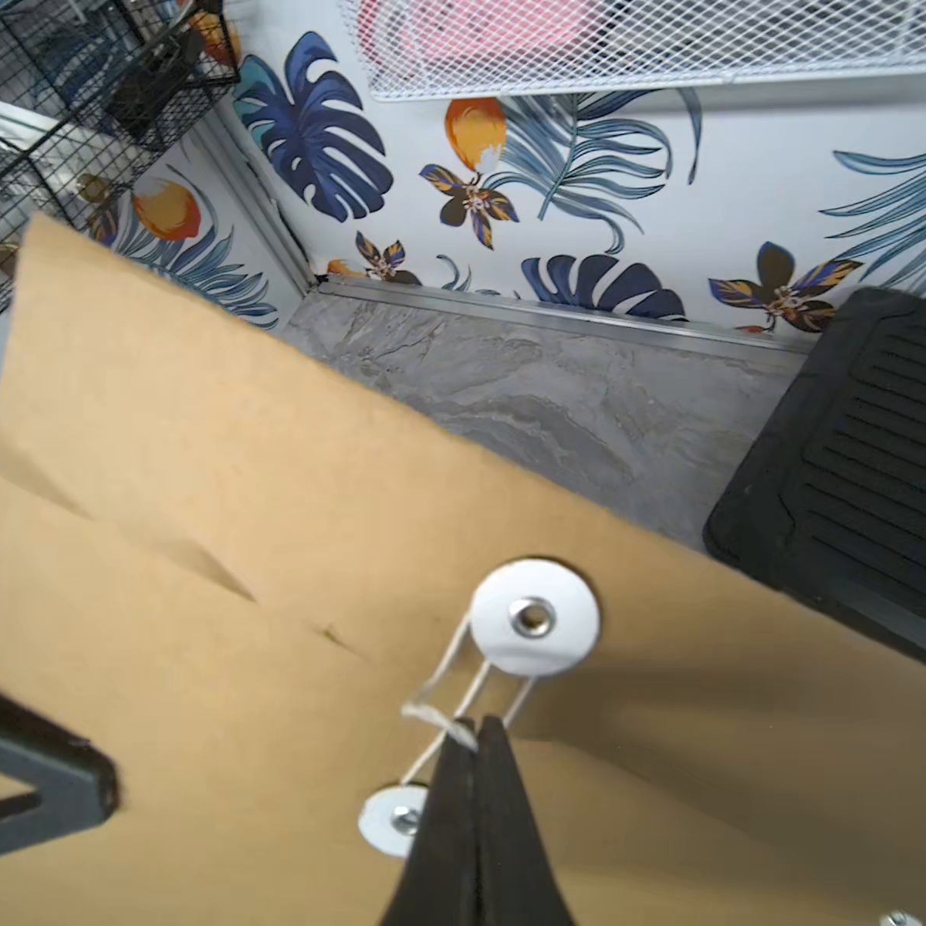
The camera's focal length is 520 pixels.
distance camera the white button at (x=535, y=612)
A: 0.022 meters
B: 0.010 meters
C: 0.099 meters
D: 0.046 meters
C: 0.099 meters
will need to grip the white button at (x=535, y=612), how wide is it
A: 0.012 meters
B: 0.006 meters
C: 0.024 meters
C: 0.024 meters
